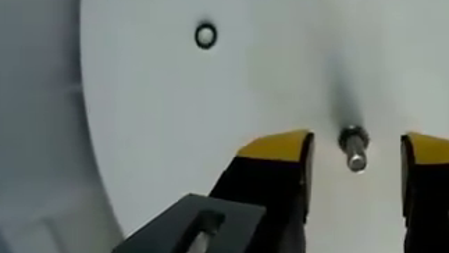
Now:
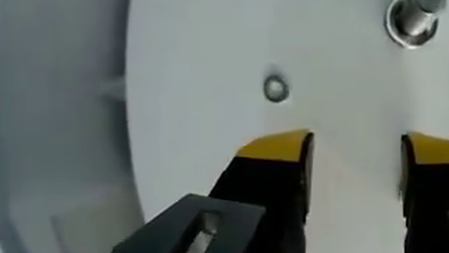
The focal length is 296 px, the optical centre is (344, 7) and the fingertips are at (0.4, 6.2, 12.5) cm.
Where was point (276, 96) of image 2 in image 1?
[206, 42]
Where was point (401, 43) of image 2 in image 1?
out of view
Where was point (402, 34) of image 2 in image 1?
out of view
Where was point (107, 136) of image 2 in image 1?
[76, 134]
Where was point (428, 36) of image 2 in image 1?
out of view
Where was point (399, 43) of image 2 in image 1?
out of view
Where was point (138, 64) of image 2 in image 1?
[92, 47]
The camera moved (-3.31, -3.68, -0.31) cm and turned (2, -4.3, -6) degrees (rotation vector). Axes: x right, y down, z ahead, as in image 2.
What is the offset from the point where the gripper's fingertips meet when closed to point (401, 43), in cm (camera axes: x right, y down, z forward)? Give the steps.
In image 1: out of view, so can't triangulate
Depth ≈ 19.0 cm
Right of the camera = (x − centre x) × depth ÷ focal length = (401 − 344) × 19.0 ÷ 296 = 3.7 cm
Down from the camera = (y − centre y) × depth ÷ focal length = (43 − 7) × 19.0 ÷ 296 = 2.3 cm
From the fingertips = (right, down, depth) − fingertips = (3.7, 2.3, 19.0) − (0.4, 6.2, 12.5) = (3.3, -3.9, 6.5) cm
Would closing now pinch that exact spot? no
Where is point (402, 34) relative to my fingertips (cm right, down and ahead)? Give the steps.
In image 1: out of view, so can't triangulate
Depth ≈ 18.9 cm
Right of the camera = (x − centre x) × depth ÷ focal length = (402 − 344) × 18.9 ÷ 296 = 3.7 cm
Down from the camera = (y − centre y) × depth ÷ focal length = (34 − 7) × 18.9 ÷ 296 = 1.7 cm
From the fingertips = (right, down, depth) − fingertips = (3.7, 1.7, 18.9) − (0.4, 6.2, 12.5) = (3.3, -4.5, 6.4) cm
Would closing now pinch that exact spot? no
